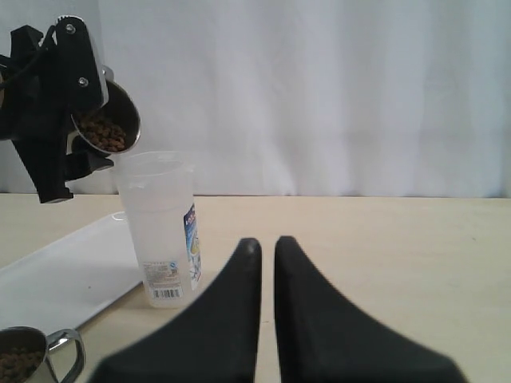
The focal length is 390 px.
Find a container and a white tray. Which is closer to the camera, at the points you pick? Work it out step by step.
Container: at (155, 181), depth ≈ 38.1 cm
White tray: at (68, 281), depth ≈ 51.5 cm
Depths: 38.1 < 51.5
Answer: container
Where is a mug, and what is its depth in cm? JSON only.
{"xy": [25, 347], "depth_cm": 32.6}
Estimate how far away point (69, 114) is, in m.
0.284
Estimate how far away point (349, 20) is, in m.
0.594
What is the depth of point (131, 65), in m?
0.673
